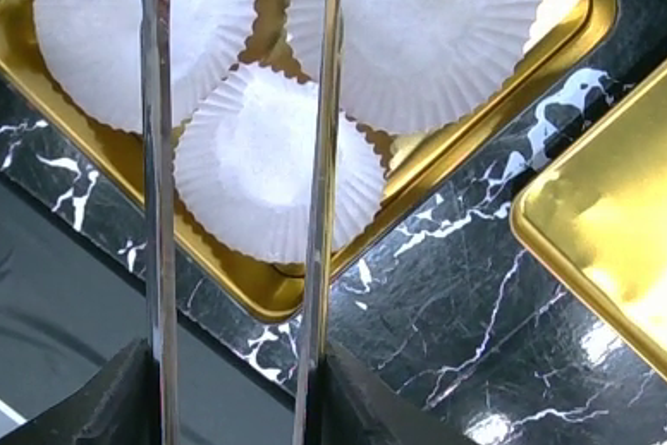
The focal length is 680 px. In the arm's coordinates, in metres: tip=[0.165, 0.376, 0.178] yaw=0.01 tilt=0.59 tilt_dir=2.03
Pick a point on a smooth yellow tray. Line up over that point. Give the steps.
Smooth yellow tray: at (657, 222)
Where the gripper would land: (333, 206)
Gap right in the image ≈ 0.127 m
Gap up in the image ≈ -0.006 m
Image right, in the arm's axes = (cos(yaw), sin(yaw)) = (cos(0.01), sin(0.01)) = (1.000, 0.010)
Image up, in the arm's axes = (-sin(yaw), cos(yaw)) = (-0.010, 1.000)
Move = gap right × image right + gap up × image up = 0.127 × (1.000, 0.010) + (-0.006) × (-0.010, 1.000) = (0.127, -0.005) m
New position = tip + move = (0.165, 0.376) + (0.127, -0.005) = (0.292, 0.371) m
Length of the move = √(0.127² + (-0.005)²) = 0.127 m
Already lined up (within 0.02 m)? 0.127 ≥ 0.02, so no
